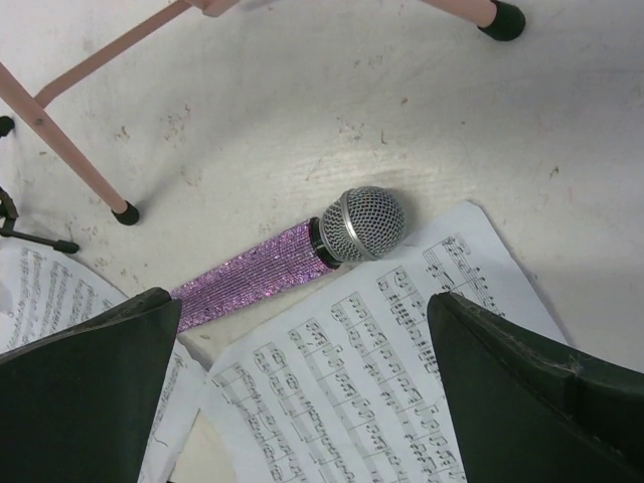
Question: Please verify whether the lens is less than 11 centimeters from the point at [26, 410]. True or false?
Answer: true

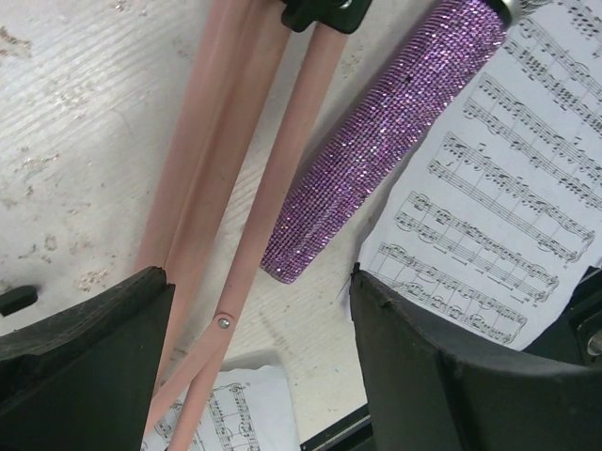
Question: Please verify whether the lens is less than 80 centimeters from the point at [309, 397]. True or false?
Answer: true

